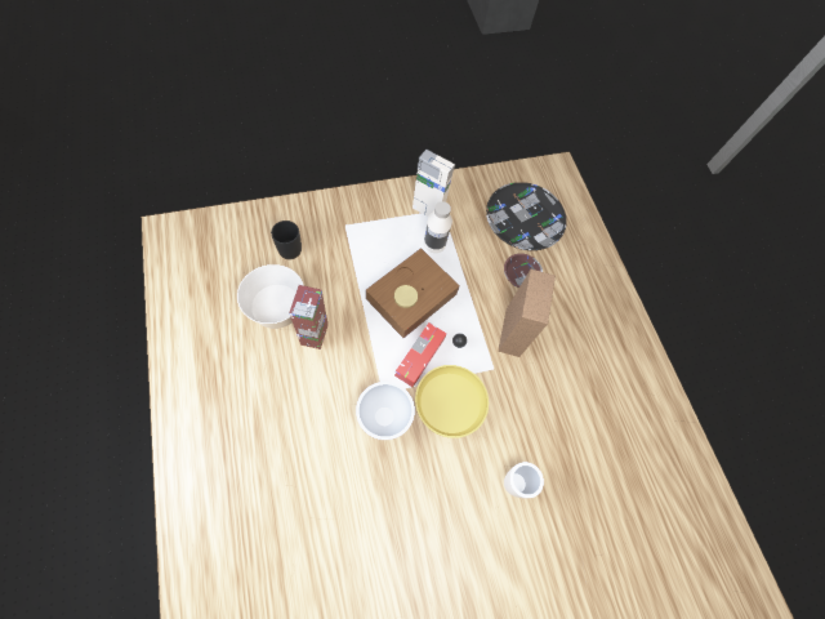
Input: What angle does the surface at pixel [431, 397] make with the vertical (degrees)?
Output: 90
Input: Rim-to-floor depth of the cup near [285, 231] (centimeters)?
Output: 6
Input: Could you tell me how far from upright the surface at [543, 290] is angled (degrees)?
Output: 90
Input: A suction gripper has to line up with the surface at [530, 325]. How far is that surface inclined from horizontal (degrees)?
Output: 89
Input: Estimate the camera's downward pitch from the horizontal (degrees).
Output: 65
